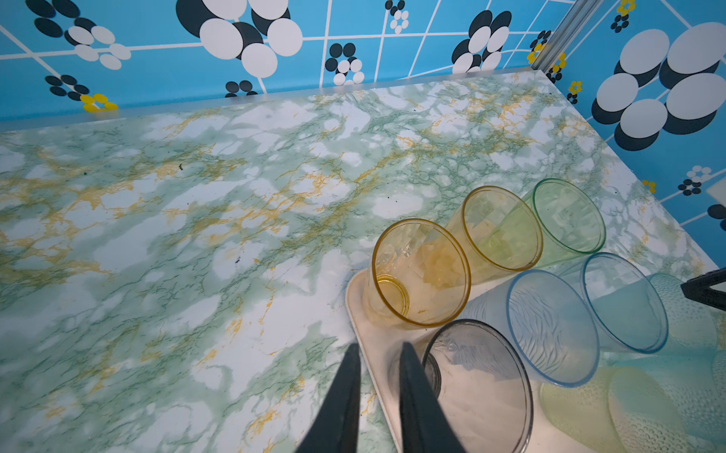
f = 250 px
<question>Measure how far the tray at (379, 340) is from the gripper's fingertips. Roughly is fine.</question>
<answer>The tray is 23cm away.</answer>
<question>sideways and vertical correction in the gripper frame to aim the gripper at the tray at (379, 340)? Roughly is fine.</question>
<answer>The gripper should go 1cm to the right and 18cm down.</answer>
